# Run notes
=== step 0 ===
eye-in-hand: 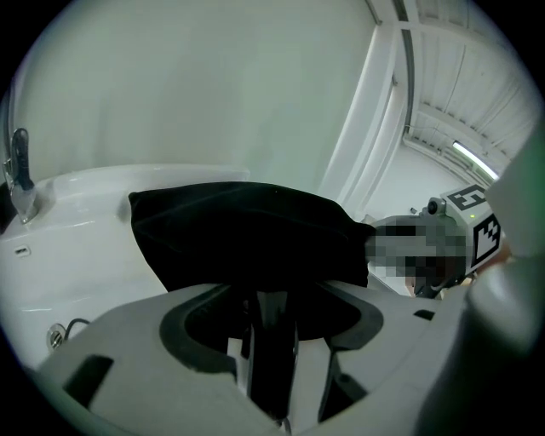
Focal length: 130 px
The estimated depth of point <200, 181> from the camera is 25.9 centimeters.
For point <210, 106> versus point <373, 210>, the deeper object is point <373, 210>.
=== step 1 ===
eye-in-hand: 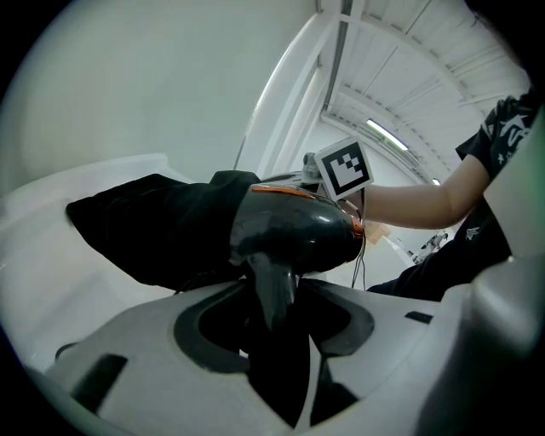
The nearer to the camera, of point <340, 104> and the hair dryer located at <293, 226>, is the hair dryer located at <293, 226>.
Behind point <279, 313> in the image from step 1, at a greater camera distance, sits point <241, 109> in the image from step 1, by 59.6 centimeters.
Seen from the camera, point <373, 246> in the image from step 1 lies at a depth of 250.4 centimeters.
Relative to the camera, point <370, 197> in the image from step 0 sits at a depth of 223.3 centimeters.
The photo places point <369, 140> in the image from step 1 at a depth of 284.5 centimeters.
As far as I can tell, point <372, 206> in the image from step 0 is 236.9 centimeters from the camera.
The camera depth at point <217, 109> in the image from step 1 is 51.3 centimeters.
